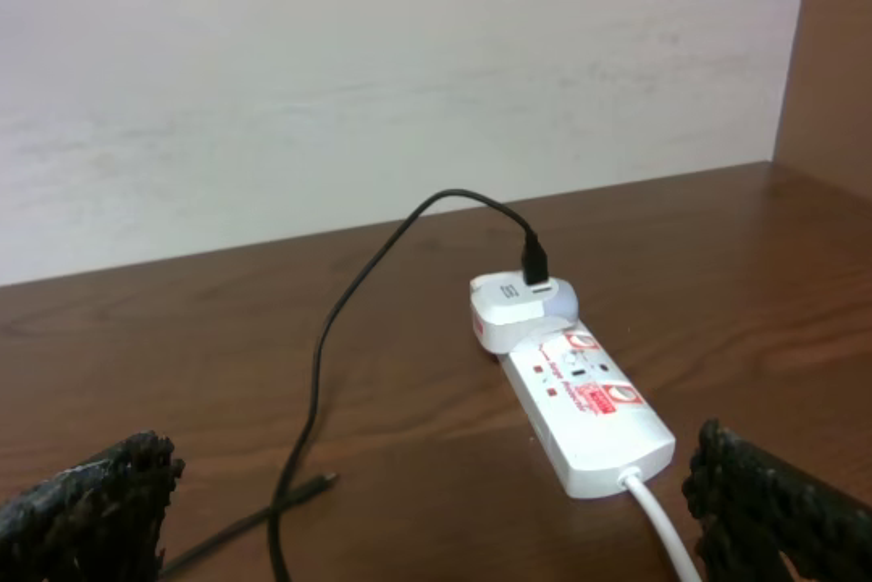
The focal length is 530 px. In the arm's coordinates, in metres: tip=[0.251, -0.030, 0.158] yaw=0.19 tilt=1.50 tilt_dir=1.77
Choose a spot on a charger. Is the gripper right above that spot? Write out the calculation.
Charger: at (515, 314)
Going straight down, the gripper lands: below the picture
Offset right in the picture ≈ 0.047 m
Offset up in the picture ≈ 0.222 m
Picture right, in the arm's axes = (cos(yaw), sin(yaw)) = (cos(0.19), sin(0.19)) = (0.982, 0.189)
Picture up, in the arm's axes = (-sin(yaw), cos(yaw)) = (-0.189, 0.982)
Move = offset right * picture right + offset up * picture up = 0.047 * (0.982, 0.189) + 0.222 * (-0.189, 0.982) = (0.004, 0.227) m
Goal = tip + move = (0.251, -0.030) + (0.004, 0.227) = (0.255, 0.197) m
Length of the move = sqrt(0.004^2 + 0.227^2) = 0.227 m
Lined up (within 0.02 m)? 0.227 >= 0.02, so no
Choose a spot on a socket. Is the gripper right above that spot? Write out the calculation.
Socket: at (585, 398)
Going straight down, the gripper lands: below the picture
Offset right in the picture ≈ 0.077 m
Offset up in the picture ≈ 0.166 m
Picture right, in the arm's axes = (cos(yaw), sin(yaw)) = (cos(0.19), sin(0.19)) = (0.982, 0.189)
Picture up, in the arm's axes = (-sin(yaw), cos(yaw)) = (-0.189, 0.982)
Move = offset right * picture right + offset up * picture up = 0.077 * (0.982, 0.189) + 0.166 * (-0.189, 0.982) = (0.044, 0.178) m
Goal = tip + move = (0.251, -0.030) + (0.044, 0.178) = (0.295, 0.148) m
Length of the move = sqrt(0.044^2 + 0.178^2) = 0.183 m
Lined up (within 0.02 m)? 0.183 >= 0.02, so no
